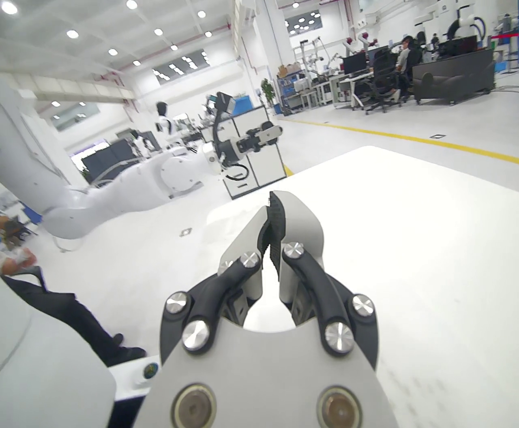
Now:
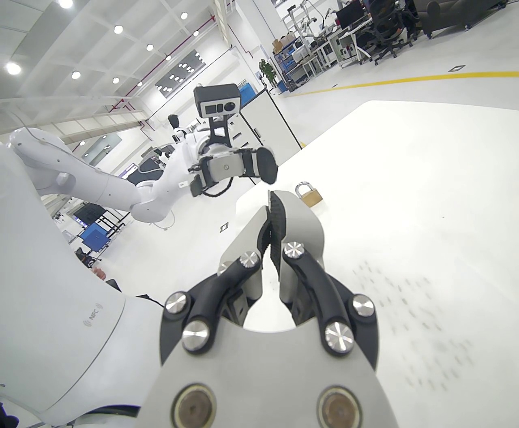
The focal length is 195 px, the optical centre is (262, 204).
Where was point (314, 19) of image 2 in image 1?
[321, 58]
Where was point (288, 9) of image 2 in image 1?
[301, 42]
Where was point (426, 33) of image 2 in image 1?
[416, 99]
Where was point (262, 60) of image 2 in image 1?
[265, 79]
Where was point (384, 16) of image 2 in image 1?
[384, 74]
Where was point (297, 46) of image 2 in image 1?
[300, 77]
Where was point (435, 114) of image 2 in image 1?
[443, 176]
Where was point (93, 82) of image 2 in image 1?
[88, 47]
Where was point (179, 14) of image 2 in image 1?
[196, 11]
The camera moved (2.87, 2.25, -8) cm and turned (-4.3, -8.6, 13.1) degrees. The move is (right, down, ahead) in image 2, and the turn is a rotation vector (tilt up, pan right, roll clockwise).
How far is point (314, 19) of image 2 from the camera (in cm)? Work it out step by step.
Same point in image 1: (321, 58)
Lens distortion: too large to triangulate
Depth ≈ 516.8 cm
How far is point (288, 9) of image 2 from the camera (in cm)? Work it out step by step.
Same point in image 1: (301, 42)
Lens distortion: too large to triangulate
Depth ≈ 527.1 cm
